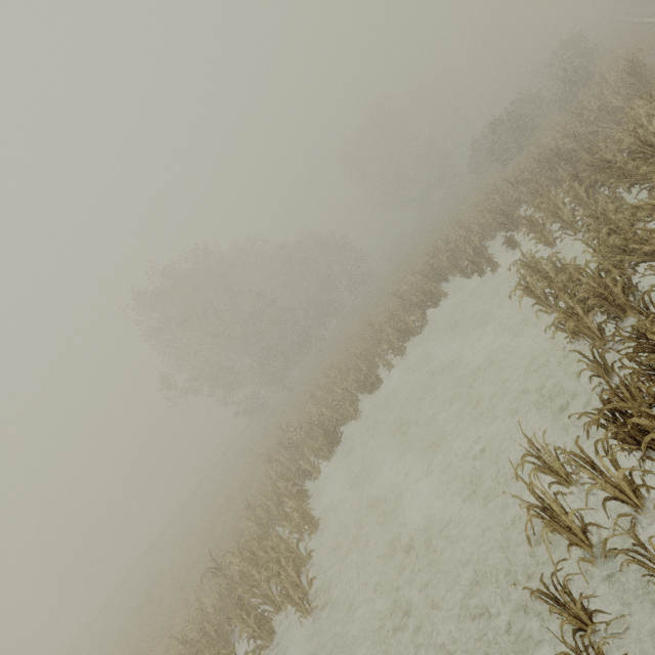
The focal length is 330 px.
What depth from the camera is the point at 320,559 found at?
10.1m

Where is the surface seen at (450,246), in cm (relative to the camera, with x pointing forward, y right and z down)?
(1744, 657, -433)

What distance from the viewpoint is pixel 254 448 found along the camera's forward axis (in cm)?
2761

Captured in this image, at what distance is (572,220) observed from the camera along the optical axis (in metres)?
10.2

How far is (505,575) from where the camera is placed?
18.3ft

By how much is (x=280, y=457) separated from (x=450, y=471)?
8818 millimetres

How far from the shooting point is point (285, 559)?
943cm

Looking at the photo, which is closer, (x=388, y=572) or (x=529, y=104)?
(x=388, y=572)

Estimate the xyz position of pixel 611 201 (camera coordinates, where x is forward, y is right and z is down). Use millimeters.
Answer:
(9562, 8292, -3691)

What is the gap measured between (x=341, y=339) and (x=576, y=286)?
26.6 m

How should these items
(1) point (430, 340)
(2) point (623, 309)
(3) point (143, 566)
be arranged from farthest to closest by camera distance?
1. (3) point (143, 566)
2. (1) point (430, 340)
3. (2) point (623, 309)

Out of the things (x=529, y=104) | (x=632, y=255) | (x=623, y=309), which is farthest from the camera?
(x=529, y=104)

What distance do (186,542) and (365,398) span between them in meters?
16.6

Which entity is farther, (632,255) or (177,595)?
(177,595)

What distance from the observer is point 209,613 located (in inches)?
406

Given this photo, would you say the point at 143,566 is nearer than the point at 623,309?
No

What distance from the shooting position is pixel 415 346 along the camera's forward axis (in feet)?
54.2
